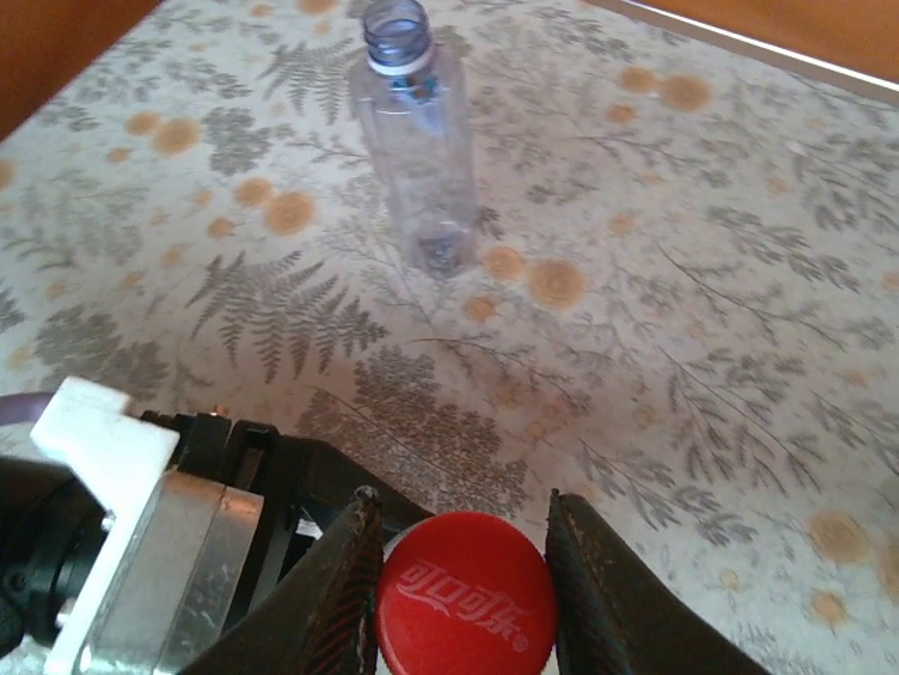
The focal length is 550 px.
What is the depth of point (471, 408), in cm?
35.2
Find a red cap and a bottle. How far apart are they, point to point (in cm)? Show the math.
Red cap: pixel (467, 596), depth: about 8.1 cm
Bottle: pixel (408, 80), depth: about 25.1 cm
Gap in the image plane: about 16.0 cm
Depth gap = 25.1 - 8.1 = 17.0 cm
Distance = sqrt(gap in the image plane^2 + depth gap^2) = sqrt(16.0^2 + 17.0^2) = 23.3 cm
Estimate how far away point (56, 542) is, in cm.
17.5
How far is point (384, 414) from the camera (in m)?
0.357
